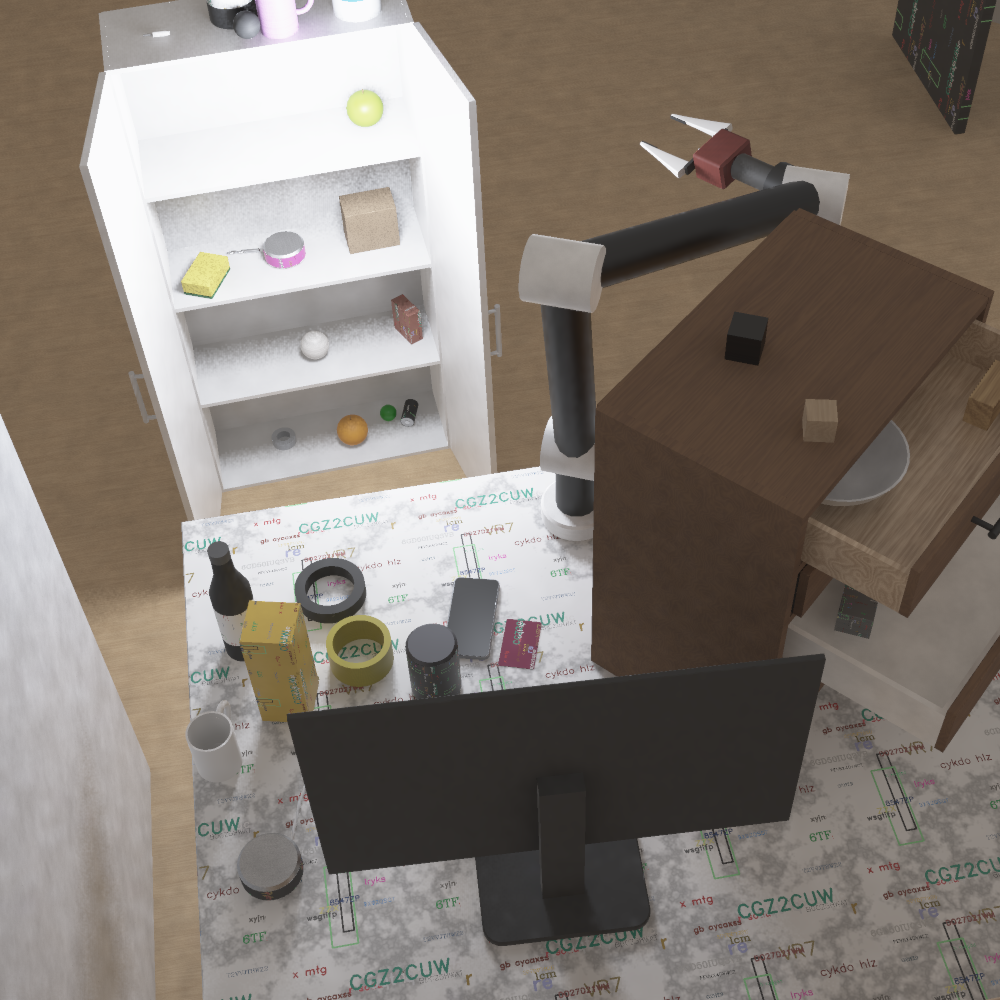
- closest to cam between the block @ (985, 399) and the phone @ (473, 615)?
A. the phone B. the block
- B.
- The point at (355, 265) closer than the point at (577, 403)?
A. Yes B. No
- B.
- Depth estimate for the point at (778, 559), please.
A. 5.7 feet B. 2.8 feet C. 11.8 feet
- A.
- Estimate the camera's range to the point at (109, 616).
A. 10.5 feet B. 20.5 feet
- A.
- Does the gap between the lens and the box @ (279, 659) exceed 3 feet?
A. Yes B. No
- A.
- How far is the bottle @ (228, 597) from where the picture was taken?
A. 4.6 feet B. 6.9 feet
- B.
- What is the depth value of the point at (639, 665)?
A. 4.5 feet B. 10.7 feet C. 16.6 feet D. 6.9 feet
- D.
